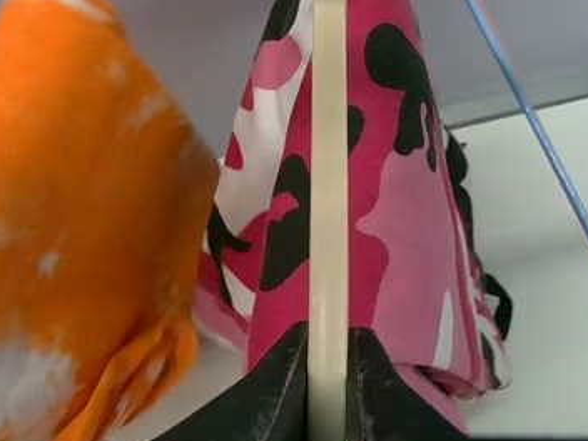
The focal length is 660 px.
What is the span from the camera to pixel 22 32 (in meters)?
0.288

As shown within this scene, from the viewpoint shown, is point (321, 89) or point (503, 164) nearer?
point (321, 89)

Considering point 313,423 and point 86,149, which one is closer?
point 313,423

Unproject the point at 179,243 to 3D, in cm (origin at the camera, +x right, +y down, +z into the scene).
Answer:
(-6.2, 1.3, 36.8)

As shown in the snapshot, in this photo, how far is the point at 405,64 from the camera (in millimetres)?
242

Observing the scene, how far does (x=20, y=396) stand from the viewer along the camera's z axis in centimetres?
27.4

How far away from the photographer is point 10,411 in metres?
0.271

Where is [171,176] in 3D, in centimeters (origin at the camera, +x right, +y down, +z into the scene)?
(-6.3, -2.2, 35.0)

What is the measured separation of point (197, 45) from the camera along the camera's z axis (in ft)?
1.544

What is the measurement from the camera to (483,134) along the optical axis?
0.581m

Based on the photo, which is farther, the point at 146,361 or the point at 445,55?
the point at 445,55

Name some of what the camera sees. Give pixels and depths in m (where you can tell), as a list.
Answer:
- orange-and-white cloth [32, 219]: 0.275 m
- beige hanger [326, 102]

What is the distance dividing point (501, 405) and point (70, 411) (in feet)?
1.056

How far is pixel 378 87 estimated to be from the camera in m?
0.233

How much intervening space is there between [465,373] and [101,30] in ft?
0.717

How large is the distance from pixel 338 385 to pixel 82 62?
0.748ft

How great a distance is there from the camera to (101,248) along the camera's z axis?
12.19 inches

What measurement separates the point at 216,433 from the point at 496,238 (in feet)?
1.603
